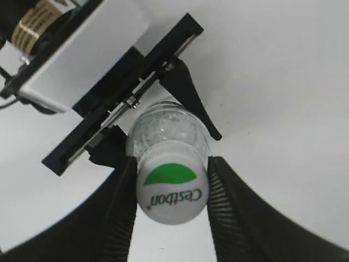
The estimated depth of the white cap at <171, 188> from the camera is 10.5 centimetres.
In the real scene, pixel <293, 50> and the white cap at <171, 188> are separated by 22.8 centimetres, point to point.
distance from pixel <296, 116> to pixel <194, 66> is roughly 11.8 centimetres
Relative to pixel <74, 23>, pixel <293, 50> is further back by 15.6 centimetres.
Measured from the camera, the closer of pixel <316, 77> and pixel <80, 48> is pixel <80, 48>.
The estimated depth of pixel <296, 116> from the camera is 28.2 centimetres.
From where the picture was taken, pixel <194, 66> is about 27.3 centimetres away.
